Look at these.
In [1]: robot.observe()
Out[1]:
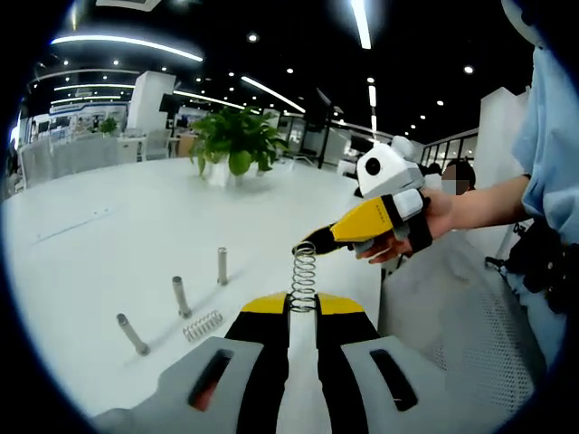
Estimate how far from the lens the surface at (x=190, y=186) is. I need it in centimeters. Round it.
Roughly 59 cm
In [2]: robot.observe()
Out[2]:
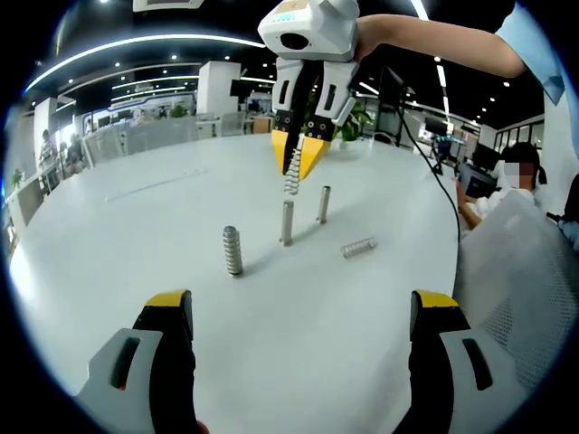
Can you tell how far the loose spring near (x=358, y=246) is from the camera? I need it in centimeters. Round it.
Roughly 24 cm
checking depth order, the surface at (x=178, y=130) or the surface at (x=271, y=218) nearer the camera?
The surface at (x=271, y=218)
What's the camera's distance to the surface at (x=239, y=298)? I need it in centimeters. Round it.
Roughly 16 cm
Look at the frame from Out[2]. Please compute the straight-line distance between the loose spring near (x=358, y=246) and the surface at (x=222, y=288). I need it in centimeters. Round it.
Roughly 17 cm
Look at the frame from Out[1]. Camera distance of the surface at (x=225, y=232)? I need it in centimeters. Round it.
Roughly 38 cm
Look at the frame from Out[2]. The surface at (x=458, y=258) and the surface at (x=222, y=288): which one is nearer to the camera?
The surface at (x=222, y=288)
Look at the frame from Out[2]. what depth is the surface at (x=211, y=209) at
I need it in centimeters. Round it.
Roughly 30 cm
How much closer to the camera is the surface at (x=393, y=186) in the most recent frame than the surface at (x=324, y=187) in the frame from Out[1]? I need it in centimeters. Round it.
52 cm
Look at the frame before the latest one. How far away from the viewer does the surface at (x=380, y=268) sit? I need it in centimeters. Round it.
Roughly 37 cm
